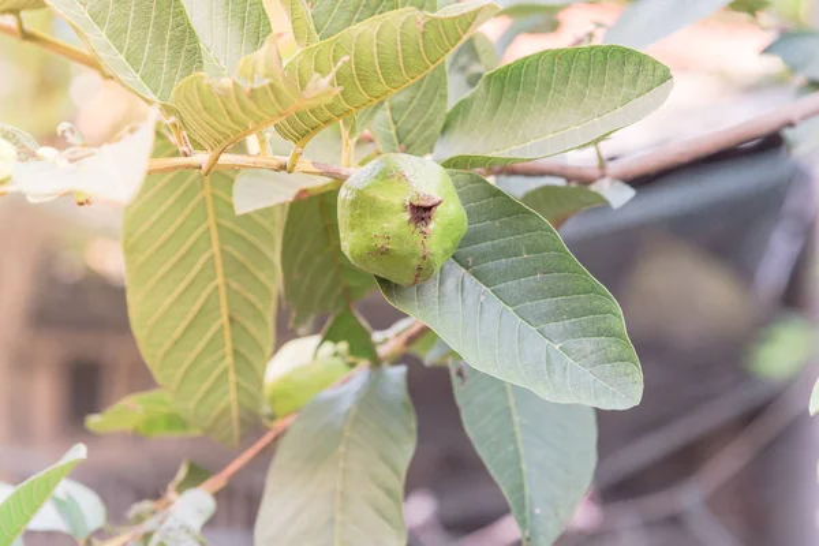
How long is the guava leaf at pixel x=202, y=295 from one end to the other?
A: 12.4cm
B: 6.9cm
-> A
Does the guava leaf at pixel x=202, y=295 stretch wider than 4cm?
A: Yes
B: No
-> A
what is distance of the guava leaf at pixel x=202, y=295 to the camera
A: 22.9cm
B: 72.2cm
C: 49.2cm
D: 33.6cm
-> C
